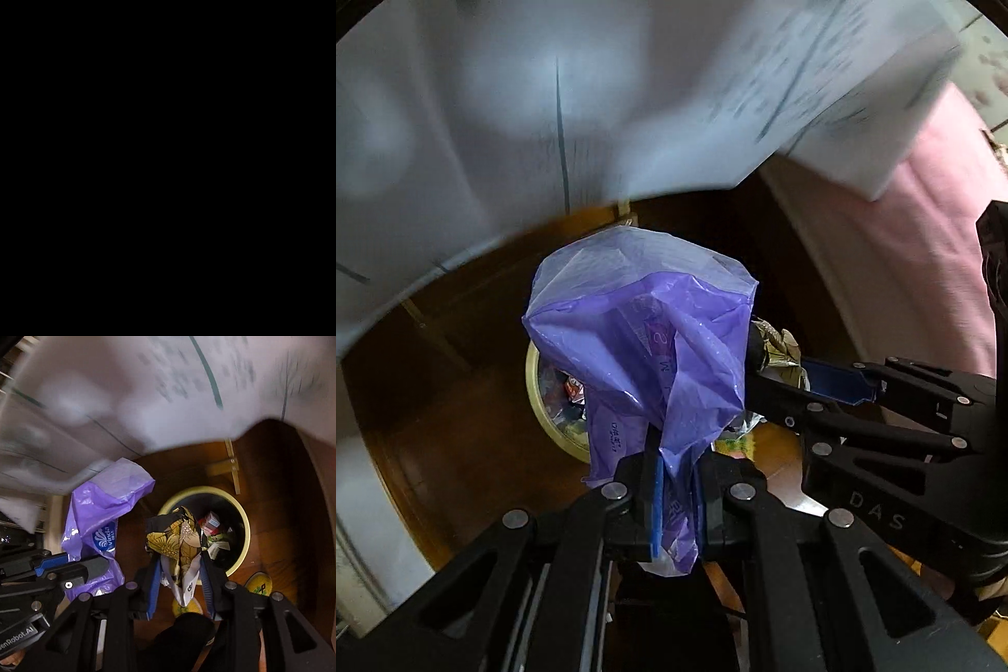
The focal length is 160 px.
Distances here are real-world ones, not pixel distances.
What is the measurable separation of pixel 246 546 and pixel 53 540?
2.157 feet

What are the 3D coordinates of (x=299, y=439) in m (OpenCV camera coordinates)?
(0.358, -0.190, 0.300)

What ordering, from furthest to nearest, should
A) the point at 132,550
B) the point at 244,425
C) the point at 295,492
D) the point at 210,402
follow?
the point at 132,550, the point at 295,492, the point at 244,425, the point at 210,402

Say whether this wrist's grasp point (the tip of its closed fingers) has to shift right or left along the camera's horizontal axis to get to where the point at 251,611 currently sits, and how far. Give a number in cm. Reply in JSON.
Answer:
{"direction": "right", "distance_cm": 2.5}

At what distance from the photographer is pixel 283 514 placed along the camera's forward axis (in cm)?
47.4

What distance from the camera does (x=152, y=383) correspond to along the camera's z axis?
97 mm

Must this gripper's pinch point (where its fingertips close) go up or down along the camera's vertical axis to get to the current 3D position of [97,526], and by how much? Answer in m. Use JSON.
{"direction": "up", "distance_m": 0.028}

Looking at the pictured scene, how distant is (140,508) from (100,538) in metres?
0.632

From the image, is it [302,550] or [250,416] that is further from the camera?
[302,550]

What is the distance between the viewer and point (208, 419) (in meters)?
0.136

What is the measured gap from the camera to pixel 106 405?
111 millimetres

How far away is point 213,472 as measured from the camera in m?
0.493

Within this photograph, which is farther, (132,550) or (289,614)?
(132,550)

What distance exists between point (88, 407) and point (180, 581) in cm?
16.0

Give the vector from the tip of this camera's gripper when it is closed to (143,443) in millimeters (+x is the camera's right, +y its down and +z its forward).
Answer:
(-40, -114, 44)

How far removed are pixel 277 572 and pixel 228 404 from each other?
58.3 centimetres

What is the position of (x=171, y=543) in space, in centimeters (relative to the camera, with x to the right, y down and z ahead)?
(0.2, 2.7, 10.6)

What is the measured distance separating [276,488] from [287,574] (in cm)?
33.8

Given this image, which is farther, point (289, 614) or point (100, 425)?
point (100, 425)

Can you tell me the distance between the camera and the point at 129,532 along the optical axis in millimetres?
742

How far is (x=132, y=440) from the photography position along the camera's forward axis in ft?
0.538

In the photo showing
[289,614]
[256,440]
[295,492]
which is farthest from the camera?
[256,440]

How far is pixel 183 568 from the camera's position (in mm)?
98

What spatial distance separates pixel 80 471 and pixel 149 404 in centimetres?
15.0

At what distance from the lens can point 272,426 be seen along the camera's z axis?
556 mm

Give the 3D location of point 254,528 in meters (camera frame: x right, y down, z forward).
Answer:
(0.318, 0.087, 0.514)

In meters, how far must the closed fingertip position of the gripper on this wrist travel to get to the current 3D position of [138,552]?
0.621
